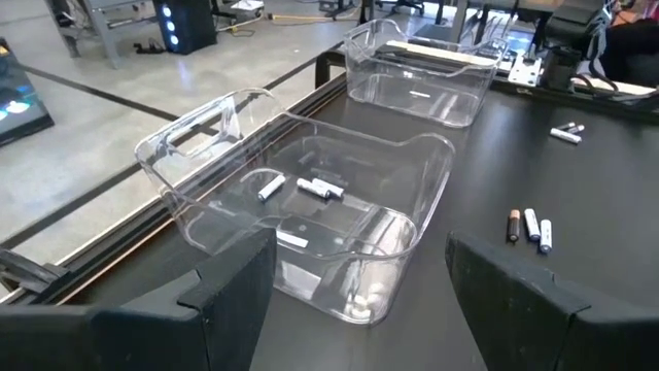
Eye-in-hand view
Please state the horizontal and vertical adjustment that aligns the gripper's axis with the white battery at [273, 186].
8.4 cm to the left and 8.1 cm down
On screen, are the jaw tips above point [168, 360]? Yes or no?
Yes
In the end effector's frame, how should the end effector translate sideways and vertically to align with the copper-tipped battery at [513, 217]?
19.3 cm to the right and 10.3 cm down
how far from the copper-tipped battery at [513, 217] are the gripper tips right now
32.8 cm
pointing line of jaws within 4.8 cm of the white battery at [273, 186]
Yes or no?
No
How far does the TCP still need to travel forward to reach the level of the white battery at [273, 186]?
29.0 cm
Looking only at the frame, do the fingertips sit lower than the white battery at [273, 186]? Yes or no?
Yes
